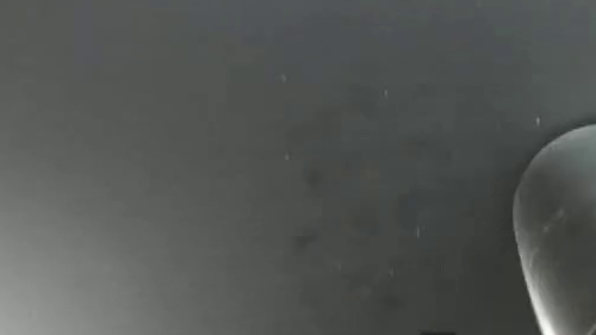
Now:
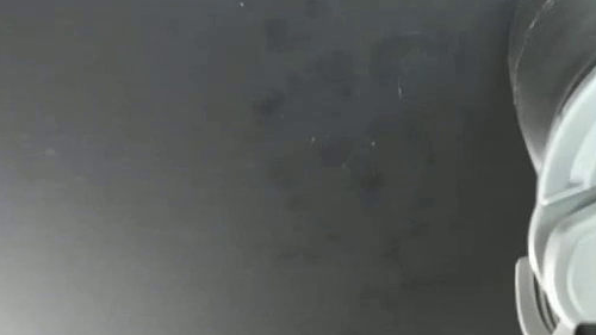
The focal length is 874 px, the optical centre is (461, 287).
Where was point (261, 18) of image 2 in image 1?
[303, 170]
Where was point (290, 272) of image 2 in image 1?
out of view
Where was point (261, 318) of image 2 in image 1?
out of view
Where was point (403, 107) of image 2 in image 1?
[420, 246]
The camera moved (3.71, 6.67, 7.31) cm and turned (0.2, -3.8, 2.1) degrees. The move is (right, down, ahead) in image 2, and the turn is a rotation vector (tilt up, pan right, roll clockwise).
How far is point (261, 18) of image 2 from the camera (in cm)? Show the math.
Match in image 1: (303, 170)
Lens distortion: small
With the camera's turn undone = (303, 170) rotated by (-0.2, 3.8, -2.1) degrees = (358, 179)
Disparity in y = 179 − 18 = 161 px
Pixels from centre = 179 − 287 = -108 px
Depth = (focal length × move down − pixels from centre × move ahead) ÷ disparity = (874 × 6.67 − (-108) × 7.31) ÷ 161 = (5829.58 − (-789.48)) ÷ 161 = 6619.06 ÷ 161 = 41.1 cm
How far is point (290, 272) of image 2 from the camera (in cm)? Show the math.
Match in image 1: out of view, so can't triangulate
Estimated depth ≈ 46.8 cm
